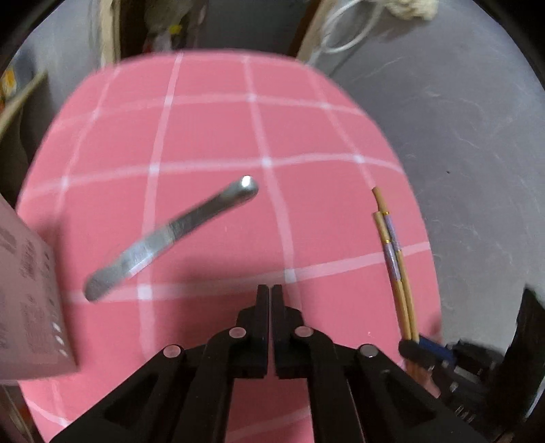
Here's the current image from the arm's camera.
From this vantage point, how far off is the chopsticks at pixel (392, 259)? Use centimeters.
15.7 centimeters
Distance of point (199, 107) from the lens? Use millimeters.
193 millimeters
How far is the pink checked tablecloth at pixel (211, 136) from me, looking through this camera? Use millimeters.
182 millimeters
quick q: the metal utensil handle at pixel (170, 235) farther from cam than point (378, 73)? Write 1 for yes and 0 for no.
0
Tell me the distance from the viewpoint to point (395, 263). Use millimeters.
155 millimeters
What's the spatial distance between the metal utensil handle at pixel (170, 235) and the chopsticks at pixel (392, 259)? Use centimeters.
17.1 centimeters
